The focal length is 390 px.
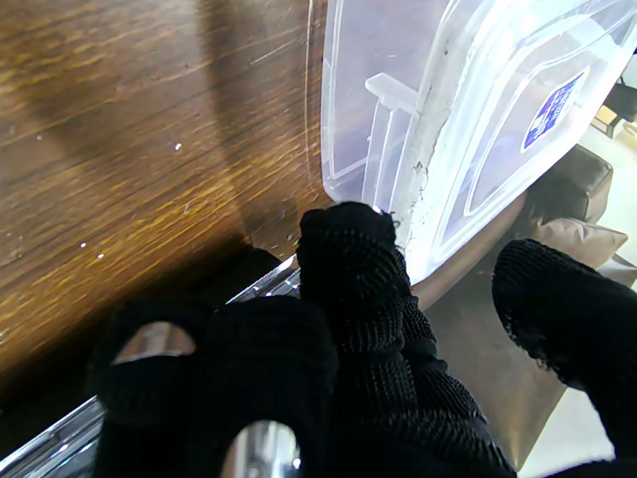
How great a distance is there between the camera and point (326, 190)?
0.724 feet

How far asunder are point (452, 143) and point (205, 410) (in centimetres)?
12.4

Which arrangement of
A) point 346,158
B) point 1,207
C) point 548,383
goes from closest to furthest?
point 1,207 → point 346,158 → point 548,383

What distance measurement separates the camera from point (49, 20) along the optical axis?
93 mm

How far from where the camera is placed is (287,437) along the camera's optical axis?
0.153 ft

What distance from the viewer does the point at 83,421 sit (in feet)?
0.46

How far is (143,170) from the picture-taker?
0.442 feet

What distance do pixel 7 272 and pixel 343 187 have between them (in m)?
0.15

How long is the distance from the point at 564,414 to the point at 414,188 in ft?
1.42

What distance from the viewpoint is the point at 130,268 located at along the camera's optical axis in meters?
0.16

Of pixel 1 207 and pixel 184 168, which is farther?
pixel 184 168

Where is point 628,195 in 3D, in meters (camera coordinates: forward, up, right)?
(0.644, 0.074, 0.531)

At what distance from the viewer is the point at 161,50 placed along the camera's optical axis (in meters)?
0.12

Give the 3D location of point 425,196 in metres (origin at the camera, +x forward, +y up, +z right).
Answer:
(0.154, 0.017, 0.043)

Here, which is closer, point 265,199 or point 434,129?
point 434,129

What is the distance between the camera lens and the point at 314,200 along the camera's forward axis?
22.2 centimetres

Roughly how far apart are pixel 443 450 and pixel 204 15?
127mm
